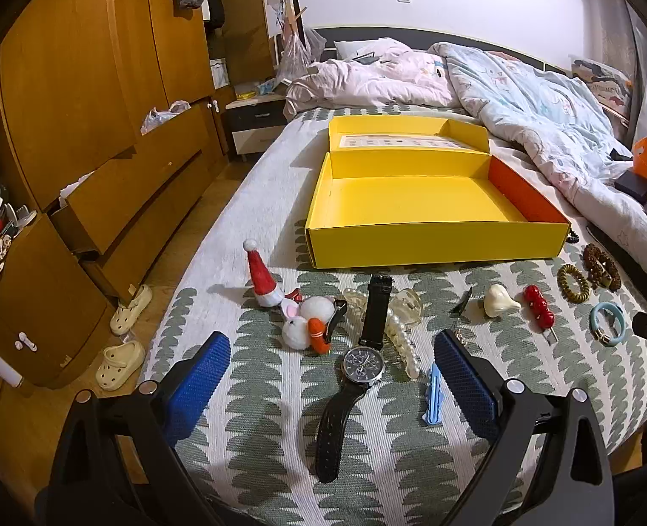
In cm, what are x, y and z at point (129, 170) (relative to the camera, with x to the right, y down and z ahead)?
(-64.4, -30.3, 66.0)

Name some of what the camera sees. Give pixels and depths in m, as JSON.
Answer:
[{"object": "black wristwatch", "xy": [362, 365], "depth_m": 0.213}, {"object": "pearl clip", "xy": [400, 340], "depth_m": 0.213}, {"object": "blue clip", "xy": [432, 393], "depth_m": 0.183}, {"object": "white plush toy", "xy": [305, 323], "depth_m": 0.226}, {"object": "open yellow box", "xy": [436, 247], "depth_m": 0.262}]

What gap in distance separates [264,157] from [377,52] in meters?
1.005

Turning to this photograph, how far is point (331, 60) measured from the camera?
853mm

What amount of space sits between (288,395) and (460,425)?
0.473ft

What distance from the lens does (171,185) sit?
95.2 cm

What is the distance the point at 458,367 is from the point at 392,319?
0.457ft

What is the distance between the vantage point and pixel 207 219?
4.005ft

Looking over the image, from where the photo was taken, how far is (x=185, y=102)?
0.972 meters

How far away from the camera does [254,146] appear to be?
5.200ft

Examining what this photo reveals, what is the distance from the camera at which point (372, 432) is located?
0.167 metres

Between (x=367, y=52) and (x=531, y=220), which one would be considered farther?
(x=367, y=52)

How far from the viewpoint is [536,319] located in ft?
0.696

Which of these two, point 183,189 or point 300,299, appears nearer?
point 300,299

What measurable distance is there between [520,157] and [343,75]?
71.8cm

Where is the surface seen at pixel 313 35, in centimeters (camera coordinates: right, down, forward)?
(-6.4, -128.6, 107.2)

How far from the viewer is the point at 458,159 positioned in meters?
0.425

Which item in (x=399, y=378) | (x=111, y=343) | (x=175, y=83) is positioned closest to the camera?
(x=399, y=378)
